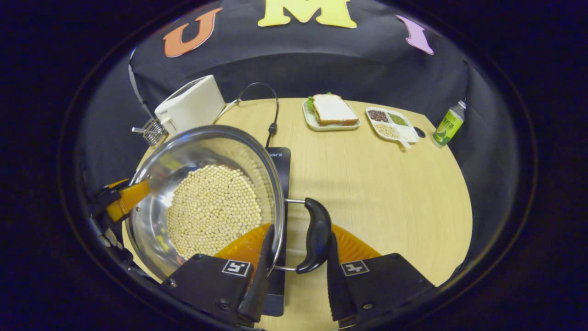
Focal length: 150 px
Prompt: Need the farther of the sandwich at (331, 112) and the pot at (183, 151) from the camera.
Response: The sandwich

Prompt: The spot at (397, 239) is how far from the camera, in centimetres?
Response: About 20.0 centimetres

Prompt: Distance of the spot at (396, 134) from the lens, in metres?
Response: About 0.336 metres

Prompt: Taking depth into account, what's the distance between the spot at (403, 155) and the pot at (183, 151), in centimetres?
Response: About 48.9 centimetres

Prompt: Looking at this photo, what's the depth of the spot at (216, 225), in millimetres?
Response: About 175 millimetres

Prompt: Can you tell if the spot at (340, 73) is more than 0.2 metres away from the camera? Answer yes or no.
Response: Yes

